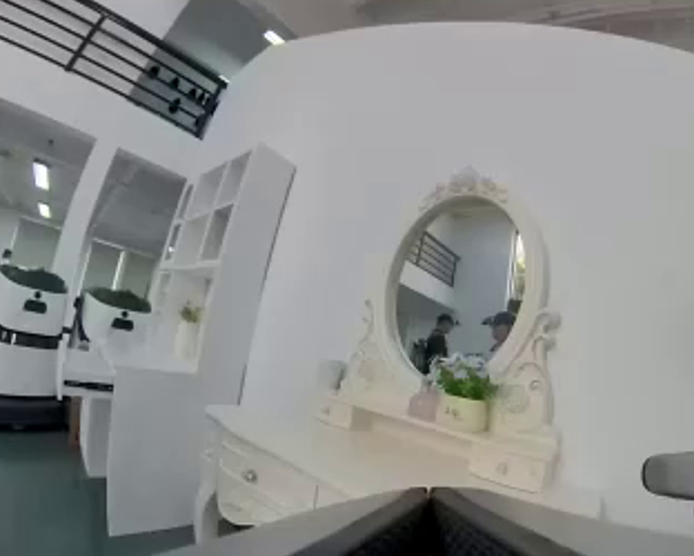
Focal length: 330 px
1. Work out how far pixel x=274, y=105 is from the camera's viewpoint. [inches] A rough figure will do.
Maybe 95 inches.
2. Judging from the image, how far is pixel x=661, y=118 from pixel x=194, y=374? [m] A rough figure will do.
About 1.95 metres apart.
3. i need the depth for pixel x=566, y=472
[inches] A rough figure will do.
It's 23 inches away.
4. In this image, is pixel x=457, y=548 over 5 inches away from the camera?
Nope
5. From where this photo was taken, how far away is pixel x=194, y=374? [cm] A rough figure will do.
Roughly 146 centimetres from the viewpoint.
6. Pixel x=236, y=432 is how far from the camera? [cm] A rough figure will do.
It's about 76 centimetres away.
